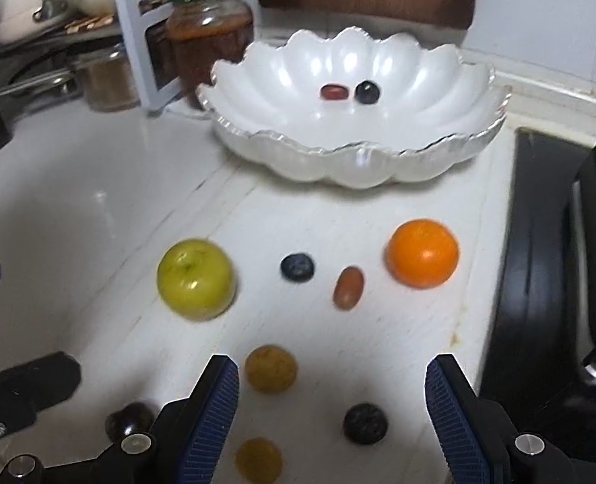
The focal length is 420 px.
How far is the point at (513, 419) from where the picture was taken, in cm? 18.2 cm
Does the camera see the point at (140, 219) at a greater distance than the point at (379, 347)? yes
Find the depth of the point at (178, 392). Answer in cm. 22.0 cm
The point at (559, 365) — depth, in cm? 20.0 cm
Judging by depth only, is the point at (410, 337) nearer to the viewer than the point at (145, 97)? yes
